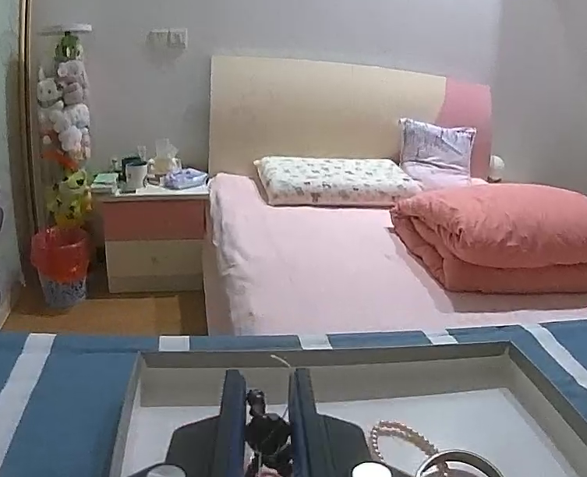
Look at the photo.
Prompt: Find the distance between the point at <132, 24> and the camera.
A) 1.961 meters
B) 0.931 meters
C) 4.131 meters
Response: A)

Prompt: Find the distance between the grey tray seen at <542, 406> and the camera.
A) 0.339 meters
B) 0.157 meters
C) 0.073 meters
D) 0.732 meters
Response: A)

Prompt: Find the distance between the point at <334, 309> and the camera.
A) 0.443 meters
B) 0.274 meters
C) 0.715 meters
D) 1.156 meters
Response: D)

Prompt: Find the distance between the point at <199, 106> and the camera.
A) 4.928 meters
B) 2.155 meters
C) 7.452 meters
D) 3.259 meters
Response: B)

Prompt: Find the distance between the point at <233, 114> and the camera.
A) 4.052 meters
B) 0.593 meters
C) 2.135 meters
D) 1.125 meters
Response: C)

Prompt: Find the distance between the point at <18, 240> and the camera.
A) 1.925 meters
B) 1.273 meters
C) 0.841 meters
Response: A)

